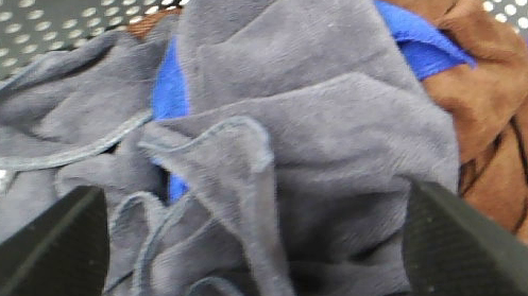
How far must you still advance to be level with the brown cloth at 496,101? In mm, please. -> approx. 117 millimetres
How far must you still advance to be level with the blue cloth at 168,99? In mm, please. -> approx. 121 millimetres
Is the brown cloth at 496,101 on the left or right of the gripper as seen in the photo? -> right
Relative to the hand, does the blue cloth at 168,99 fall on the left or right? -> left
